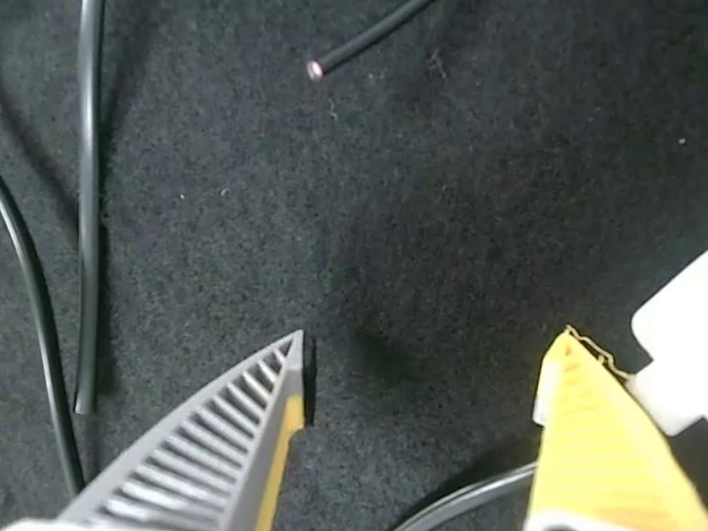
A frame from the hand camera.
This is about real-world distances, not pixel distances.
what is distance between the point at (x=492, y=402) and the point at (x=679, y=411)
Answer in a sentence. The 3D distance between the point at (x=492, y=402) and the point at (x=679, y=411) comes to 37 mm.
Need the closer of the point at (x=679, y=411) and the point at (x=251, y=30) to the camera. Answer in a sentence. Comparing how far the point at (x=679, y=411) and the point at (x=251, y=30) are from the camera, the nearer is the point at (x=679, y=411).
Distance from camera: which is greater, the point at (x=690, y=133) or the point at (x=273, y=144)? Answer in a sentence. Looking at the point at (x=690, y=133) and the point at (x=273, y=144), the one further back is the point at (x=273, y=144).
how far is the point at (x=269, y=0) from the point at (x=251, y=30) in real life
Answer in a sentence. distance from the point at (x=251, y=30) to the point at (x=269, y=0) is roughly 8 mm
How far does the point at (x=269, y=0) lie from the point of view of this shot? Answer in a sentence. The point at (x=269, y=0) has a depth from the camera of 142 mm.
What distance separates the point at (x=273, y=144) from the point at (x=488, y=3)? Answer in a sentence. The point at (x=273, y=144) and the point at (x=488, y=3) are 57 mm apart.
depth of the point at (x=488, y=3)
Answer in a sentence. The point at (x=488, y=3) appears at a camera distance of 128 mm.
From this vantage point, how far off is the point at (x=492, y=402)? Answer in a sentence. By my estimate, the point at (x=492, y=402) is 132 mm from the camera.
